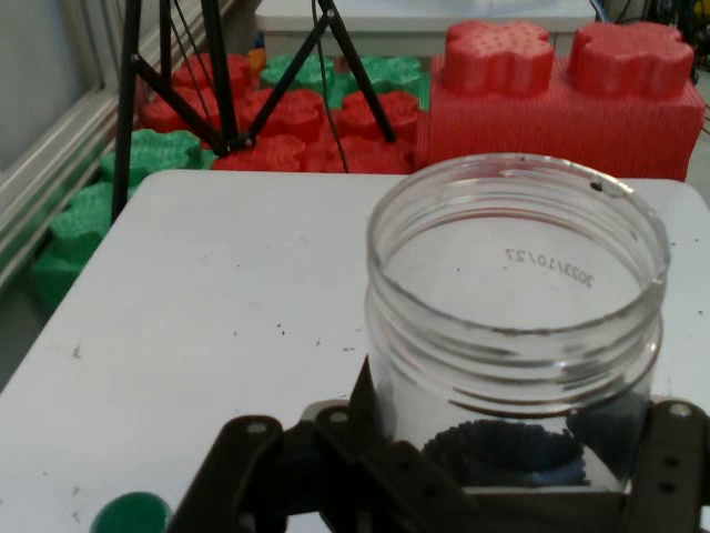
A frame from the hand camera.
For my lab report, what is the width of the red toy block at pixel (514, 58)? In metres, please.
0.118
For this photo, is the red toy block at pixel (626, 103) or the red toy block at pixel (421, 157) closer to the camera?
red toy block at pixel (626, 103)
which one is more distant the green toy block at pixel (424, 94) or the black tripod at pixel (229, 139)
green toy block
